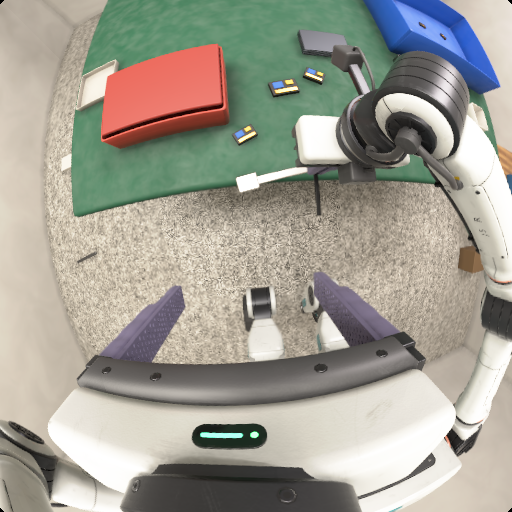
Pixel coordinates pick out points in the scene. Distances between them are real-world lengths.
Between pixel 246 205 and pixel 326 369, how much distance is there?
1.135m

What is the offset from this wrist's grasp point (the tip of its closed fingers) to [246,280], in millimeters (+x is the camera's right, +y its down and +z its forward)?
(-47, 107, 1033)

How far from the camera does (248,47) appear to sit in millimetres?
364

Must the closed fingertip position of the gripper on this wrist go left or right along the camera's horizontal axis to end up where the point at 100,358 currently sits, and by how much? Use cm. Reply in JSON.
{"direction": "left", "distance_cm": 6.1}

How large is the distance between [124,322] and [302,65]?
1675 mm

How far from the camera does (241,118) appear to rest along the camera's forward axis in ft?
1.347

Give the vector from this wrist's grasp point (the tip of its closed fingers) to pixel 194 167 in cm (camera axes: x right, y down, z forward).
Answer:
(-12.6, -22.6, 22.6)

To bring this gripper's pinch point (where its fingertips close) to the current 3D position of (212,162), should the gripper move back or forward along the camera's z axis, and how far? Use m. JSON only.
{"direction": "forward", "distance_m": 0.225}

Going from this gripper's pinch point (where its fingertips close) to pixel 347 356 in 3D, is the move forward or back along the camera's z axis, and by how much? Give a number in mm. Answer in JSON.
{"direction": "back", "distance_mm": 138}

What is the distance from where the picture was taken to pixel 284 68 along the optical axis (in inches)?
15.02

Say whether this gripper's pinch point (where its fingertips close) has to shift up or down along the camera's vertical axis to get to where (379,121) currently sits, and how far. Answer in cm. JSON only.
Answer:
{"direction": "up", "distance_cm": 12.1}

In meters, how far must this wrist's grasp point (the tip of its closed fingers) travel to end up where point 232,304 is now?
1.101

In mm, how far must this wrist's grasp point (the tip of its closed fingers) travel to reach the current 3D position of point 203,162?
343

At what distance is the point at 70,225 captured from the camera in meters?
1.136

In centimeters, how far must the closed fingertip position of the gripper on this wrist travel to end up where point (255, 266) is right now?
101.8

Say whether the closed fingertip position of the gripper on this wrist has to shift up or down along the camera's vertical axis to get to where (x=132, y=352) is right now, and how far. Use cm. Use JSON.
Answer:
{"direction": "down", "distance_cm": 2.1}

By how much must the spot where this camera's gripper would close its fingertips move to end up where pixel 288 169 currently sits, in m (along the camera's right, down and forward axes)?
(0.077, -0.218, 0.226)

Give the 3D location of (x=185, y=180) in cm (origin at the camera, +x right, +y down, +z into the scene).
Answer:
(-15.4, -16.5, 43.7)

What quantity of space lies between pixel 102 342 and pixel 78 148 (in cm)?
154.0

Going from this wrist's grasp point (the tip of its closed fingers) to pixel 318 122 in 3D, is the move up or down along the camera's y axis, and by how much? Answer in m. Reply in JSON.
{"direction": "up", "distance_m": 0.161}
